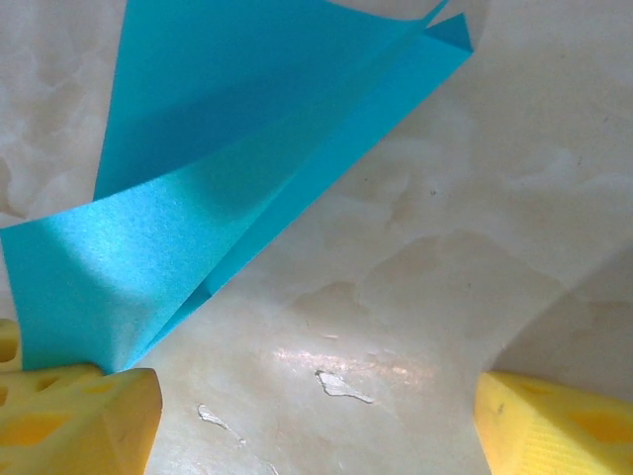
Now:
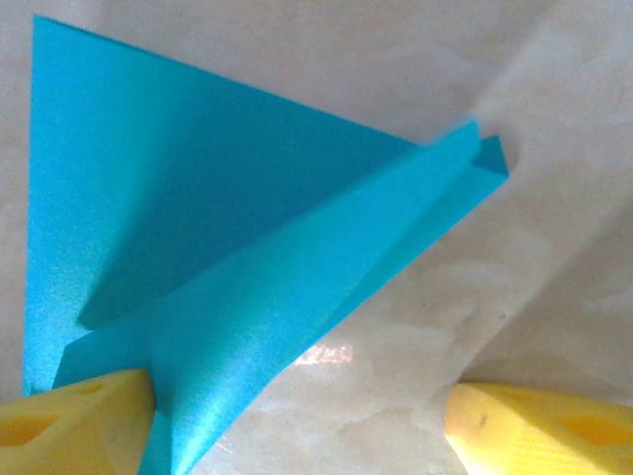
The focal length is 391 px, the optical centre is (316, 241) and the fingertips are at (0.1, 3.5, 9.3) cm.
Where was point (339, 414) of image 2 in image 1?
[295, 284]
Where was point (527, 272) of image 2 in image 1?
[460, 150]
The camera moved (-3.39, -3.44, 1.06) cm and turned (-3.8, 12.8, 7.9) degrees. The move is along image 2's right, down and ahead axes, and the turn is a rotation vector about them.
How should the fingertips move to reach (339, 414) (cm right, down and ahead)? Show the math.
Match in image 1: (295, 284)
Lens distortion: small
Corrected for the turn = (295, 284) rotated by (3.8, -12.8, -7.9) degrees = (210, 268)
Disparity in y = 268 − 414 = -146 px
Pixels from centre = 268 − 241 = 27 px
Depth = (focal length × move down − pixels from centre × move ahead) / disparity = (391 × (-3.44) − 27 × 1.06) / (-146) = (-1345.04 − 28.62) / (-146) = -1373.66 / (-146) = 9.4 cm
Right of the camera = (x − centre x) × depth / focal length = (339 − 316) × 9.4 / 391 = 0.6 cm
Down from the camera = (y − centre y) × depth / focal length = (414 − 241) × 9.4 / 391 = 4.2 cm
Offset = (right, down, depth) − fingertips = (0.6, 4.2, 9.4) − (0.1, 3.5, 9.3) = (0.5, 0.7, 0.1) cm
If I closed now, would that point be between the fingertips? yes
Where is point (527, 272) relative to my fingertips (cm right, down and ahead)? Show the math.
Match in image 1: (460, 150)
Lens distortion: small
Corrected for the turn = (460, 150) rotated by (3.8, -12.8, -7.9) degrees = (354, 115)
Disparity in x = 354 − 527 = -173 px
Pixels from centre = 354 − 316 = 38 px
Depth = (focal length × move right − pixels from centre × move ahead) / disparity = (391 × (-3.39) − 38 × 1.06) / (-173) = (-1325.49 − 40.28) / (-173) = -1365.77 / (-173) = 7.9 cm
Right of the camera = (x − centre x) × depth / focal length = (527 − 316) × 7.9 / 391 = 4.3 cm
Down from the camera = (y − centre y) × depth / focal length = (272 − 241) × 7.9 / 391 = 0.6 cm
Offset = (right, down, depth) − fingertips = (4.3, 0.6, 7.9) − (0.1, 3.5, 9.3) = (4.2, -2.9, -1.4) cm
If I closed now, would that point be between the fingertips? no
